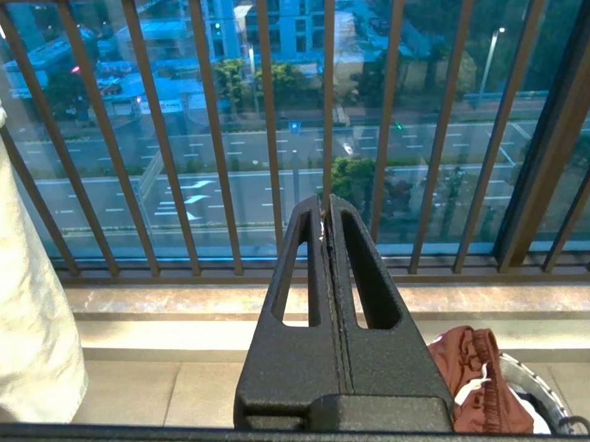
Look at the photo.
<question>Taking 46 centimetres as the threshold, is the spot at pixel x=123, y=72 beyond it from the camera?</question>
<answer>Yes</answer>
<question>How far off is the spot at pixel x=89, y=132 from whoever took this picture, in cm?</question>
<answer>92.5 centimetres</answer>
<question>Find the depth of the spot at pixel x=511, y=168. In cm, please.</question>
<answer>100.6 centimetres</answer>
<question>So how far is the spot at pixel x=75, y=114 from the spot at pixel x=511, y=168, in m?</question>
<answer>1.049 metres</answer>
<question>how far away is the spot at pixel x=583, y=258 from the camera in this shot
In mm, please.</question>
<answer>1180 millimetres</answer>
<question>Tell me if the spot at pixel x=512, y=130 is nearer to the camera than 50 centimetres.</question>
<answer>No</answer>
